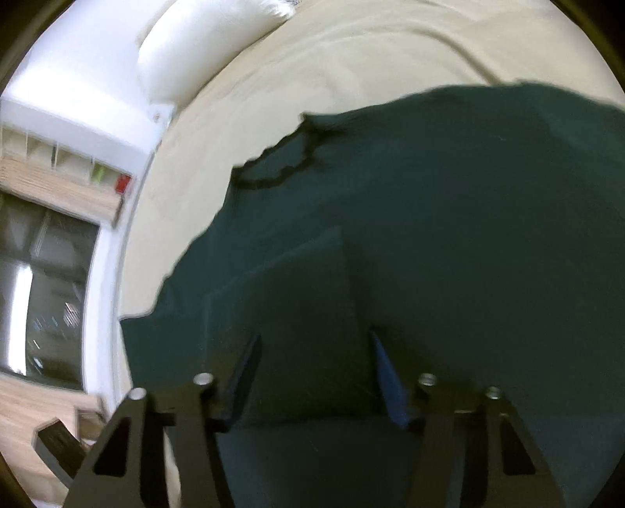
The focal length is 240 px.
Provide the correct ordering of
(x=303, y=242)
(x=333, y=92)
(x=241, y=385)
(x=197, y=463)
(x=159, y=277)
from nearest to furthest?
(x=197, y=463)
(x=241, y=385)
(x=303, y=242)
(x=333, y=92)
(x=159, y=277)

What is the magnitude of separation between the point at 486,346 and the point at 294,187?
0.147 m

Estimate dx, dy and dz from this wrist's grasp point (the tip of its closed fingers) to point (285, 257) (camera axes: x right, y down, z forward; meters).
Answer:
(-0.018, -0.046, 0.016)

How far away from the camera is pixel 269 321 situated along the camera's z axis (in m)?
0.137

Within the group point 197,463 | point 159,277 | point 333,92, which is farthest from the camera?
point 159,277

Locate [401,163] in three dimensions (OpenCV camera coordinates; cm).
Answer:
(4.9, -6.2, 11.8)

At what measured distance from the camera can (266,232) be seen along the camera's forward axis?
16.2cm

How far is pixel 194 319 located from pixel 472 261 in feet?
0.690

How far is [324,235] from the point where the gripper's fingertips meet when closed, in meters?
0.058

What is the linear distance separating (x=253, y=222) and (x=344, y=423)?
0.479 feet

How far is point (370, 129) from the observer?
0.445 ft

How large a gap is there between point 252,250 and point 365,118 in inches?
4.91

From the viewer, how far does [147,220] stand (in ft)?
1.360

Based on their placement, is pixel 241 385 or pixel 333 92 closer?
pixel 241 385

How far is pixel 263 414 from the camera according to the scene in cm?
12.2

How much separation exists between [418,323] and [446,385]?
3.2 cm

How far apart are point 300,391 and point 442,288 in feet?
0.276

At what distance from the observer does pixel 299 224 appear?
0.481 feet

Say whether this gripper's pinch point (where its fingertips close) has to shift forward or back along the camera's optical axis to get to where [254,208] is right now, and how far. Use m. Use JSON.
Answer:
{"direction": "forward", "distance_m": 0.048}

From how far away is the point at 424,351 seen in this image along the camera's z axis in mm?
89

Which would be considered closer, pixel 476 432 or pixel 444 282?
pixel 476 432

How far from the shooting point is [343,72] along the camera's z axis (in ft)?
0.576

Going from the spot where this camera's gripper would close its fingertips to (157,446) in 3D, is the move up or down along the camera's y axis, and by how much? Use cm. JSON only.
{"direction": "down", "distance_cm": 1.9}

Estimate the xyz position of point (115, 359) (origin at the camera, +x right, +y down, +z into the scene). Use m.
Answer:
(-0.439, 0.190, 0.373)

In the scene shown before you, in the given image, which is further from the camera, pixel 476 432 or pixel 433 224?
pixel 433 224

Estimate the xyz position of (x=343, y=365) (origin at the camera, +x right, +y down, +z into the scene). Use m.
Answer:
(0.014, 0.043, 0.105)

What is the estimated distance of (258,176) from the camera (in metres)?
0.185
